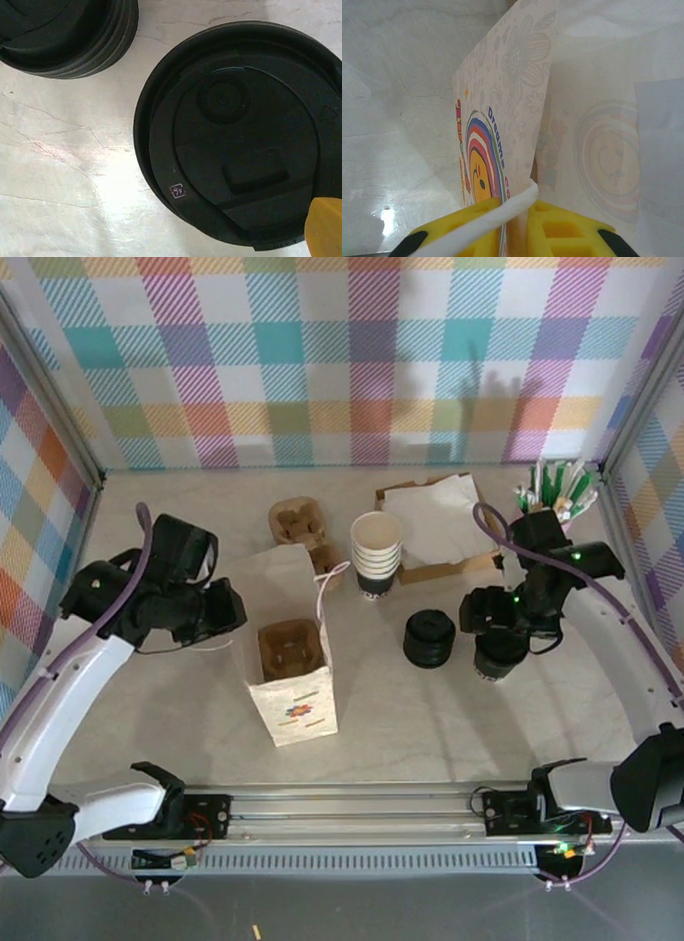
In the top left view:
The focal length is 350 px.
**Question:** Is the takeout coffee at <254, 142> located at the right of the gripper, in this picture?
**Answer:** Yep

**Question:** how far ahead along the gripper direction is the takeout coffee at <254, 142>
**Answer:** About 4.6 centimetres.

